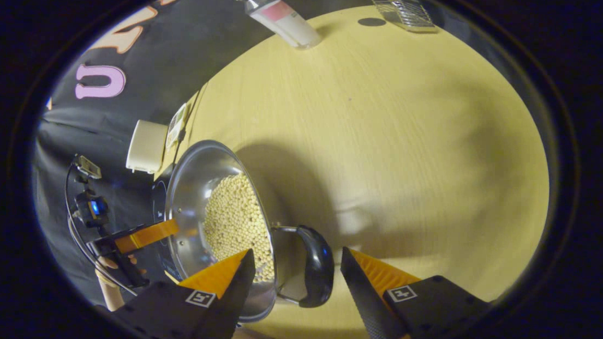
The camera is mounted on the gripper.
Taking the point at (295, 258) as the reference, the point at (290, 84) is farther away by 7 cm.
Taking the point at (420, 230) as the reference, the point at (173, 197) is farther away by 13 cm.
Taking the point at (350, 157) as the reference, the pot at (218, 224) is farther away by 9 cm.
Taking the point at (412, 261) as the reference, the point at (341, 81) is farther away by 8 cm.
